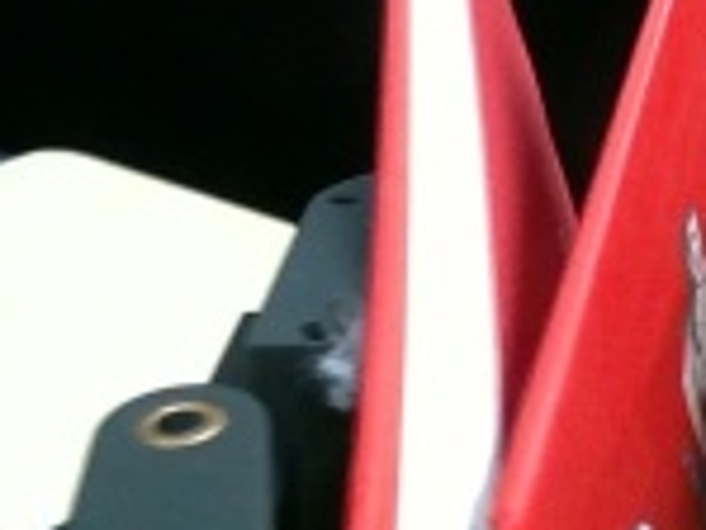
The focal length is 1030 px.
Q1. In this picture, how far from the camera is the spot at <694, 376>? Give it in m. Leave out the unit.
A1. 0.11

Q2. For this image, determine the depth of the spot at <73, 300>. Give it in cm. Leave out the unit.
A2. 53

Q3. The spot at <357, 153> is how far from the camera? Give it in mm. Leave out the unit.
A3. 1536

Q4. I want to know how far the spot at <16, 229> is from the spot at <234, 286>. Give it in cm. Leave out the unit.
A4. 13

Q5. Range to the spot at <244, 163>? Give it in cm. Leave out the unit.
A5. 163

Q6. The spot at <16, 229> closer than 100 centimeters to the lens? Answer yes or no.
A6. Yes.

